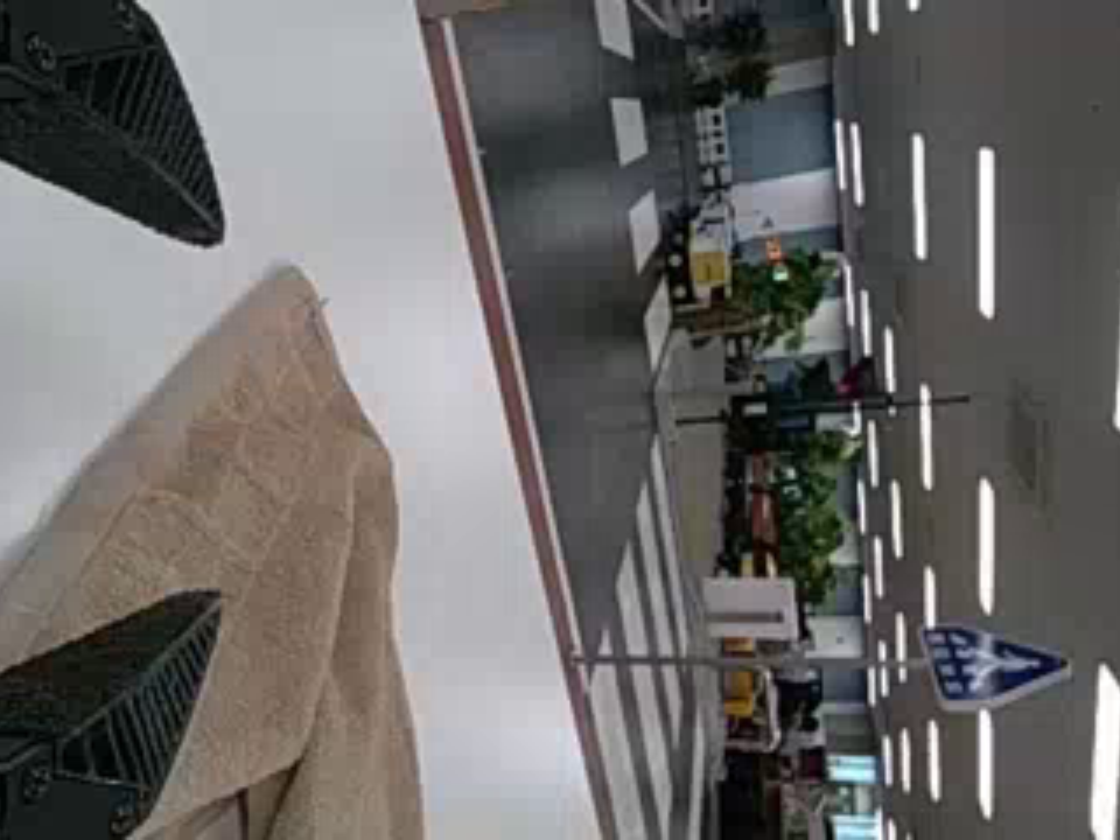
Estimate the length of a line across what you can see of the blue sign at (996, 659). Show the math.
Actual size ~ 47.5 cm
Edges: (931, 672), (1048, 650)
Apparent size = sqrt((1048 - 931)**2 + (672 - 650)**2) = 119 px
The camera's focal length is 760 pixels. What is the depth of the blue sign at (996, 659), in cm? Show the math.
Distance = focal length * actual size / apparent size = 760 * 47.5 / 119 = 303.4 cm
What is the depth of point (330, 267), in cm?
41.5
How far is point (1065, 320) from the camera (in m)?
4.418
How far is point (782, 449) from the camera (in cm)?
1077.3
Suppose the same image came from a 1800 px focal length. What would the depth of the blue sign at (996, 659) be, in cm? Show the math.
Distance = focal length * actual size / apparent size = 1800 * 47.5 / 119 = 718.5 cm
